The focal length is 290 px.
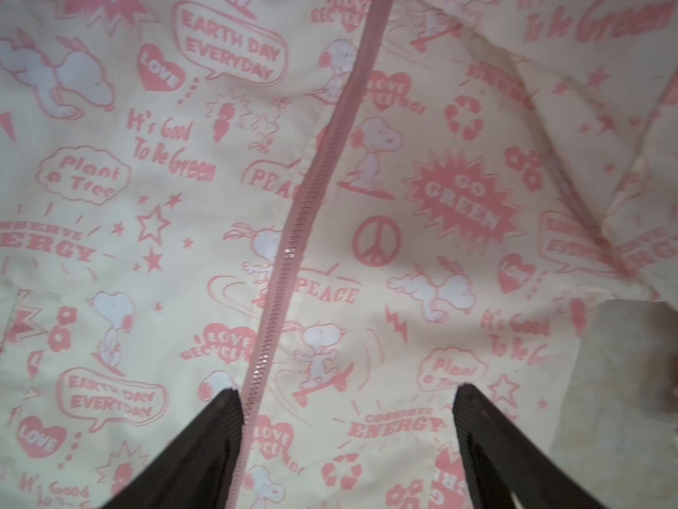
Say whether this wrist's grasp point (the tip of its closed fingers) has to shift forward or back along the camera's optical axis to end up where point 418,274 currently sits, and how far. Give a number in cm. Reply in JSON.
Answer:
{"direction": "forward", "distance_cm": 10.1}

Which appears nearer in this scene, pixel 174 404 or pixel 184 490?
pixel 184 490

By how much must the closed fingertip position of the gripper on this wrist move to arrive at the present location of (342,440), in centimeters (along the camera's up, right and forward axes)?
(-7.1, 0.0, 10.5)

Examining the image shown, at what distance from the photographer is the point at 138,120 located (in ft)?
0.651

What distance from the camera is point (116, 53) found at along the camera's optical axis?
0.190 metres

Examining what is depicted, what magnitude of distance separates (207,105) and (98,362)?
0.610ft

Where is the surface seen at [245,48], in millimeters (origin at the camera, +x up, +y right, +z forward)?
(133, -65, 197)

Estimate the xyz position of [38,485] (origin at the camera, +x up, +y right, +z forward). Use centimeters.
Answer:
(-15.1, -21.1, 20.5)

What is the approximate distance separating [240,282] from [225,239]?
0.030 meters

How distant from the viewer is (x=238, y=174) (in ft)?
0.660

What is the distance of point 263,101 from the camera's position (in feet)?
0.656

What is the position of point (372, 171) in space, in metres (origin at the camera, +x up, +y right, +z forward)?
(0.056, 0.024, 0.203)

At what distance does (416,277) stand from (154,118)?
20.9cm

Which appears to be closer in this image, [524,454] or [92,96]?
[524,454]

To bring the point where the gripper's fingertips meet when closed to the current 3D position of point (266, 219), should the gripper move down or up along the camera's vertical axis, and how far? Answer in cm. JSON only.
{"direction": "up", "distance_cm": 7.3}

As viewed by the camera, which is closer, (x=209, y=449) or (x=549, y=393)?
(x=209, y=449)

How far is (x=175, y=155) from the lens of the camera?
200mm

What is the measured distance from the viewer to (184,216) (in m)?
0.201

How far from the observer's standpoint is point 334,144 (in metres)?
0.201

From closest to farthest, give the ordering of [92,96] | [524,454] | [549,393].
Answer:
[524,454], [92,96], [549,393]

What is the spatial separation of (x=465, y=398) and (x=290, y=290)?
0.137 metres

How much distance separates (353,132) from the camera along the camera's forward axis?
0.202 meters

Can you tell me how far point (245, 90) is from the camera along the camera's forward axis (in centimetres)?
19.9

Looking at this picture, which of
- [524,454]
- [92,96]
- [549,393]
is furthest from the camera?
[549,393]

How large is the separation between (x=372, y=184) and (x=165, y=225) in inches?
5.82

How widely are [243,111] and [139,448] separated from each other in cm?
23.7

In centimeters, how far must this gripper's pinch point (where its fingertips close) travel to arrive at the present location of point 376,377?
11.3
